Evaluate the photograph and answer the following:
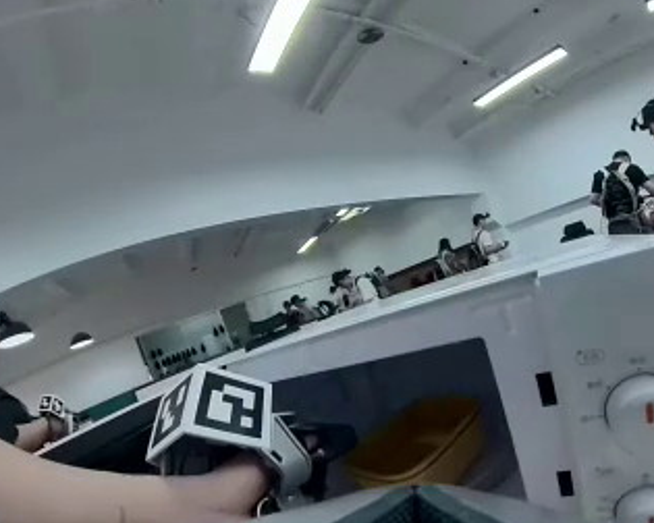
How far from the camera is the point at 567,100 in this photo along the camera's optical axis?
3.377 meters

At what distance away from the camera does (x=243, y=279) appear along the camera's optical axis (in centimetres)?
589.4

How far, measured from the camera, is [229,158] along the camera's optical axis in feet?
10.526

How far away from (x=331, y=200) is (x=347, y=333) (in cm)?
341.2

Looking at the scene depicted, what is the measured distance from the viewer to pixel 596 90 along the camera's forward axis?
3003 millimetres

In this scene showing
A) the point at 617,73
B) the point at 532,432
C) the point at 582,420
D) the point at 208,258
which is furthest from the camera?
the point at 208,258

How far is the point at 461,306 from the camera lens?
0.590ft

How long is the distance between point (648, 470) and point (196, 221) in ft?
10.393

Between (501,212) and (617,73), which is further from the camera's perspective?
(501,212)

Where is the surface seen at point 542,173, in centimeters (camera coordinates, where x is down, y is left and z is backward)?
(-143.9, -301.6, -388.0)

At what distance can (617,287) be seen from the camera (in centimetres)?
10.2

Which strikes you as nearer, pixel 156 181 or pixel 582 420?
pixel 582 420

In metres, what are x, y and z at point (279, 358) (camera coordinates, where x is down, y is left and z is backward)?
(0.086, 0.046, -0.286)

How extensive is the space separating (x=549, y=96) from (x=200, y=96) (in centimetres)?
427.0

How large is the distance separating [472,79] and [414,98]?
2.685ft

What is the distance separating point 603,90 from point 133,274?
7.792m

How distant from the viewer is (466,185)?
4615 mm

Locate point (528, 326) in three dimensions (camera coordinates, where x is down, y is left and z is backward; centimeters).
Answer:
(3.5, -11.4, -15.2)

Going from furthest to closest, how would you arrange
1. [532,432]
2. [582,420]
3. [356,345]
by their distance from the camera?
[356,345], [532,432], [582,420]

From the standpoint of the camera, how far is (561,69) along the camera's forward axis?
3197 millimetres

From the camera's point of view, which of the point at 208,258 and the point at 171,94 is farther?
the point at 208,258

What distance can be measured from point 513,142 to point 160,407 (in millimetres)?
5295

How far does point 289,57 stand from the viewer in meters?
3.067
